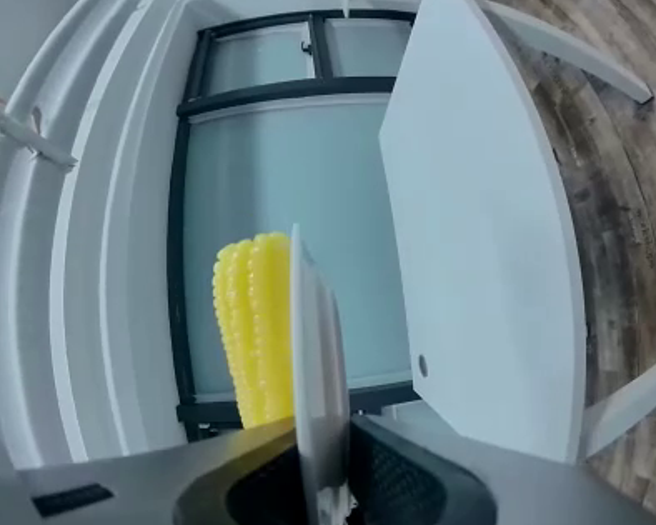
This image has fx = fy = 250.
need distance the spot at (223, 200) to the corn located at (252, 322)
a) 2.428 m
b) 1.273 m
c) 0.668 m
d) 4.630 m
Answer: b
please estimate depth for the table located at (483, 205)
a) 0.056 m
b) 0.185 m
c) 0.102 m
d) 0.335 m
Answer: d
Depth check: is the corn located at (252, 322) in front of the spot at (223, 200) from the camera's point of view?
a) Yes
b) No
Answer: a
